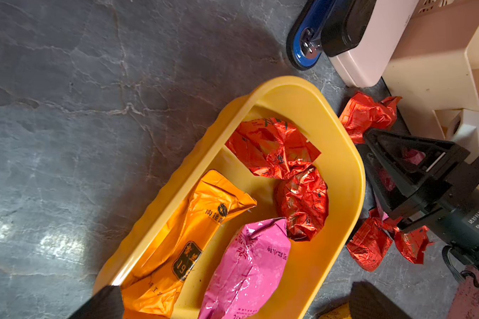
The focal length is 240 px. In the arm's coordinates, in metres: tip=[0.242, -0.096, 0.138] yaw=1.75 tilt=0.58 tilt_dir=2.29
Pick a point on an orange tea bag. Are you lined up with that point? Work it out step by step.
Orange tea bag: pixel (189, 240)
Where the gripper would land: (171, 208)
Gap right in the picture ≈ 0.012 m
Gap up in the picture ≈ -0.027 m
Picture right, in the arm's axes = (cos(yaw), sin(yaw)) = (cos(1.75), sin(1.75)) = (-0.178, 0.984)
Picture up, in the arm's axes = (-sin(yaw), cos(yaw)) = (-0.984, -0.178)
Move = gap right · picture right + gap up · picture up = 0.012 · (-0.178, 0.984) + (-0.027) · (-0.984, -0.178) = (0.024, 0.017) m
Target = tip + move = (0.242, -0.096) + (0.024, 0.017) = (0.266, -0.079) m
Distance to move = √(0.024² + 0.017²) = 0.029 m
Lined up (within 0.02 m)? 0.029 ≥ 0.02, so no
